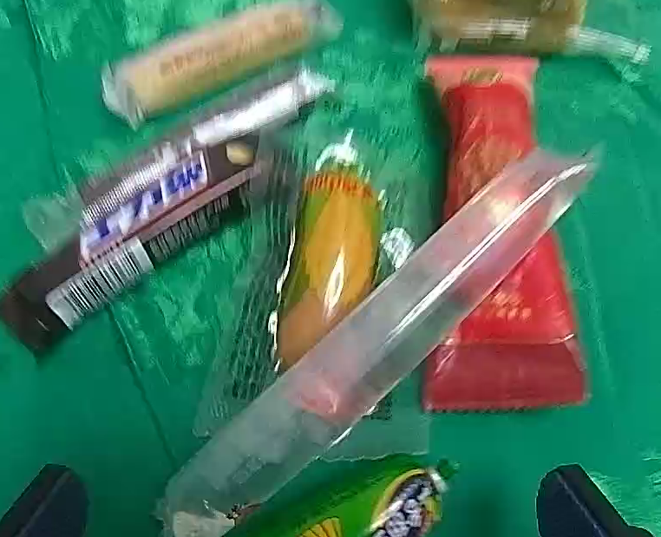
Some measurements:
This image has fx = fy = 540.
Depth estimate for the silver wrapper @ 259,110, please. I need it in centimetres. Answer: 18.3 cm.
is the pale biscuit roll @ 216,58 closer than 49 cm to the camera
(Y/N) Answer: Y.
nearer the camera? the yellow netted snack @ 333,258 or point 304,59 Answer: The yellow netted snack @ 333,258.
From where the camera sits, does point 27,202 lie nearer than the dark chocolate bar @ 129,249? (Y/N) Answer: N.
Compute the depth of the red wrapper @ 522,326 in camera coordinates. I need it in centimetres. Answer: 13.6 cm.
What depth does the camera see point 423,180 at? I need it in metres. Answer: 0.182 m.
